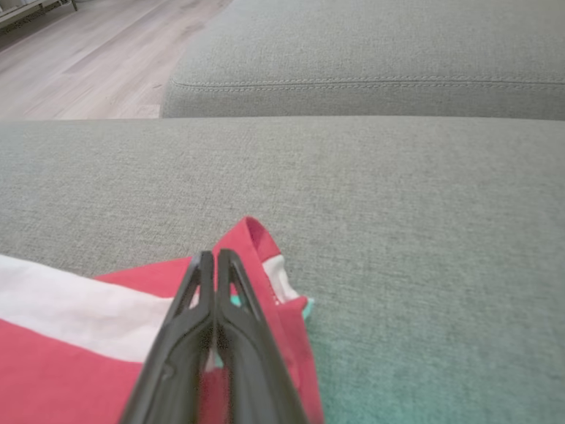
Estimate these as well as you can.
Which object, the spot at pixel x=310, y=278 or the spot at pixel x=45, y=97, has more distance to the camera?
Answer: The spot at pixel x=45, y=97, I'd say.
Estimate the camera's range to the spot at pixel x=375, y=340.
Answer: Its depth is about 12.7 centimetres.
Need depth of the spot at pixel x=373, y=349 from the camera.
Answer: Close to 12.5 centimetres.
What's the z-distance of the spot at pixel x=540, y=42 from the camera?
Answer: That's 40.9 centimetres.
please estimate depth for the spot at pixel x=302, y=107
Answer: Maybe 42.3 centimetres.
